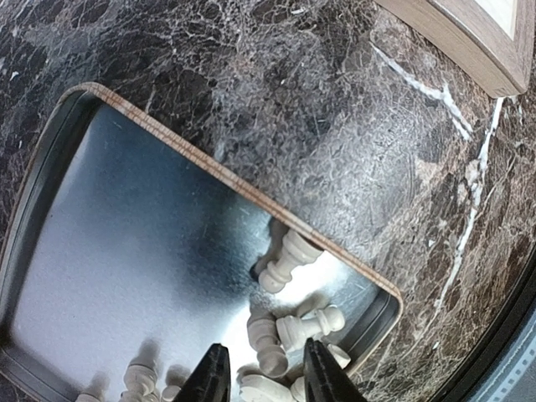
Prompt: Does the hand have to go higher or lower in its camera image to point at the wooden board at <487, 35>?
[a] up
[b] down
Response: a

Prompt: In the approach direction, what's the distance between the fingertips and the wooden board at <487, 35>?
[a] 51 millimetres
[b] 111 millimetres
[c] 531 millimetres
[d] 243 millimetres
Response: a

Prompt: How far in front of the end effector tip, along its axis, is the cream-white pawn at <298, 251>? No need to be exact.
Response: 21 millimetres

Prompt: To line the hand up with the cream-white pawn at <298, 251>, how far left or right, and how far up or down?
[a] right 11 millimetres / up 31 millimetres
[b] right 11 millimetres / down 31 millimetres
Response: a

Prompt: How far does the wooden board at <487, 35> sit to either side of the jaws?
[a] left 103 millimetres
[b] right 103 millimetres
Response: b

